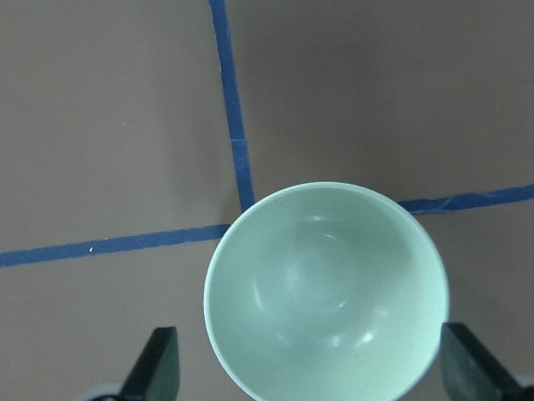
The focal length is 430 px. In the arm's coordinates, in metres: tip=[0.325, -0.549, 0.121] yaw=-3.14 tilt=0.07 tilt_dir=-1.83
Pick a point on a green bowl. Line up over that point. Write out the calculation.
Green bowl: at (327, 285)
Where the gripper would land: (291, 261)
Offset right in the picture: about 0.023 m
Offset up in the picture: about -0.017 m
Picture right, in the arm's axes = (cos(yaw), sin(yaw)) = (cos(-3.14), sin(-3.14)) = (-1.000, -0.002)
Picture up, in the arm's axes = (-sin(yaw), cos(yaw)) = (0.002, -1.000)
Move = offset right * picture right + offset up * picture up = 0.023 * (-1.000, -0.002) + (-0.017) * (0.002, -1.000) = (-0.023, 0.017) m
Target = tip + move = (0.325, -0.549) + (-0.023, 0.017) = (0.302, -0.532) m
Length of the move = sqrt((-0.023)^2 + 0.017^2) = 0.029 m
Lined up to begin with (within 0.02 m)? 0.029 >= 0.02, so no
